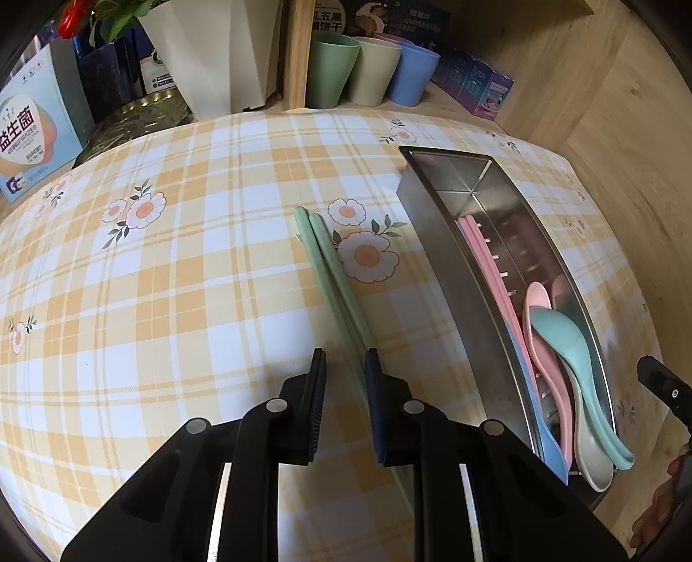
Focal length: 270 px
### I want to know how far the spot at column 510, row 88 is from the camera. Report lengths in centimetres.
About 33.2 centimetres

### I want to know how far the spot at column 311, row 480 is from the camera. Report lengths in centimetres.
About 10.2 centimetres

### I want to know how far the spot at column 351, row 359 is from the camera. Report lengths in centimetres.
About 13.2 centimetres

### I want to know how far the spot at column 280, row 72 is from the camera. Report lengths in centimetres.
About 26.7 centimetres

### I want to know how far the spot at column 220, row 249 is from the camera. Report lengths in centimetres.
About 15.2 centimetres

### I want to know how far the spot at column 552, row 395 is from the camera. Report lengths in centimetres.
About 13.4 centimetres

